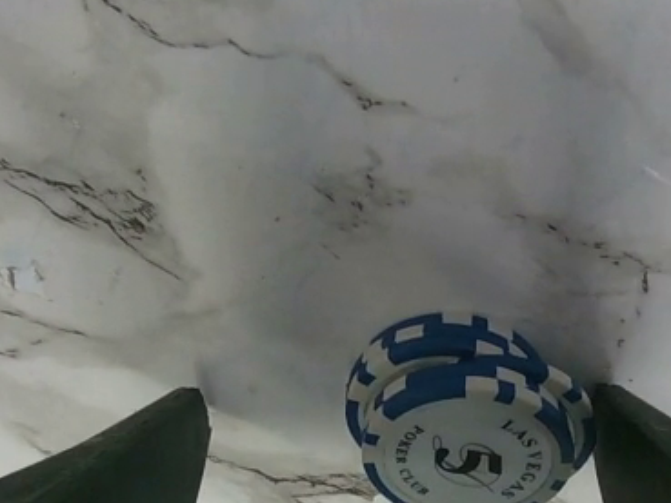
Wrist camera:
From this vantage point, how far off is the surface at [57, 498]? About 92 mm
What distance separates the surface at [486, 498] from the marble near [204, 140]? About 85 mm
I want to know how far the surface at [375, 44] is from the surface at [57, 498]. About 76 mm
